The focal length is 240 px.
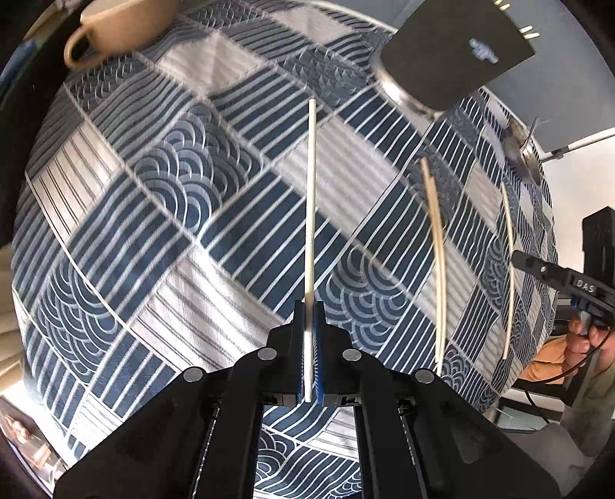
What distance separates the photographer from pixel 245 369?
0.226 feet

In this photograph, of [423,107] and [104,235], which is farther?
[423,107]

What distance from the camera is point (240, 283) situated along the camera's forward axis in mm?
123

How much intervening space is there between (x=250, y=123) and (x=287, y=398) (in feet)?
0.48

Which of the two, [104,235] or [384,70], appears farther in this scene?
[384,70]

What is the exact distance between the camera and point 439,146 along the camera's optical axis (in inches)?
7.40

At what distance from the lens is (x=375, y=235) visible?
0.499ft

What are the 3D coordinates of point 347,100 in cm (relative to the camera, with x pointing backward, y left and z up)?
(-15.8, -3.2, 11.9)

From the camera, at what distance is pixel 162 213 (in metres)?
0.11

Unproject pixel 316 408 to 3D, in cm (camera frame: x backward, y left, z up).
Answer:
(-13.0, -0.7, -10.2)

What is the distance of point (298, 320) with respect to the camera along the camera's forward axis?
99mm

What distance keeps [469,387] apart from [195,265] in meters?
0.29

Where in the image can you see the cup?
(114, 27)

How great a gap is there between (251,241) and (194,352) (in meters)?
0.07

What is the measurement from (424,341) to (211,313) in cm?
15.6

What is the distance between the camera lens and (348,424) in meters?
0.14

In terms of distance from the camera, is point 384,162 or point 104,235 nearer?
point 104,235

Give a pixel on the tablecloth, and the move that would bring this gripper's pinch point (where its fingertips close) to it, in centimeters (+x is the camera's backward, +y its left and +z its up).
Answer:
(172, 214), offset (1.7, 7.2, 5.5)

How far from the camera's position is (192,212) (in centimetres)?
11.7
